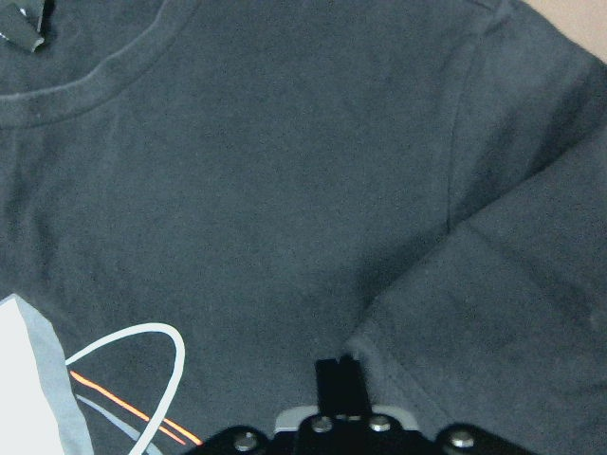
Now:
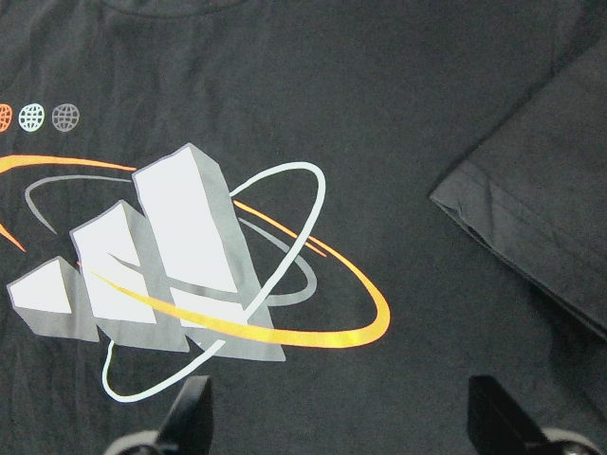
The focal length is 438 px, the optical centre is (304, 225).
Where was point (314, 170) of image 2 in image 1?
[171, 333]
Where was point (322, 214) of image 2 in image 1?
[181, 391]
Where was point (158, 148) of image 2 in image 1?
out of view
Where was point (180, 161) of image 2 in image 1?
[2, 319]
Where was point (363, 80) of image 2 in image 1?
[231, 219]
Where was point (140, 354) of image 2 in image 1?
out of view
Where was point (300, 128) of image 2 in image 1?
[153, 278]
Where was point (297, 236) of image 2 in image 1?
[149, 419]
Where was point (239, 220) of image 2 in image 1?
[77, 397]
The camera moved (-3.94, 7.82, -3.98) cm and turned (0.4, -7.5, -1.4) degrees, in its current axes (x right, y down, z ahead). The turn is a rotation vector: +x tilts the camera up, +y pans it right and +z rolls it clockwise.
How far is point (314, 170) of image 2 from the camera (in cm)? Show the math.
In image 1: (171, 333)
Lens distortion: small
With the camera's turn undone = (171, 333) rotated by (-0.4, 7.5, 1.4) degrees = (229, 330)
Parallax in y = 330 - 170 = 160 px
Pixels from centre = 330 - 225 = 105 px
Depth = (focal length × move down - pixels from centre × move ahead) / parallax = (438 × 7.82 - 105 × (-3.98)) / 160 = (3425.16 - (-417.9)) / 160 = 3843.06 / 160 = 24.0 cm
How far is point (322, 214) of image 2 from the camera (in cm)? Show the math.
In image 1: (181, 391)
Lens distortion: small
With the camera's turn undone = (181, 391) rotated by (-0.4, 7.5, 1.4) degrees = (237, 388)
Parallax in y = 388 - 214 = 174 px
Pixels from centre = 388 - 225 = 163 px
Depth = (focal length × move down - pixels from centre × move ahead) / parallax = (438 × 7.82 - 163 × (-3.98)) / 174 = (3425.16 - (-648.74)) / 174 = 4073.9 / 174 = 23.4 cm
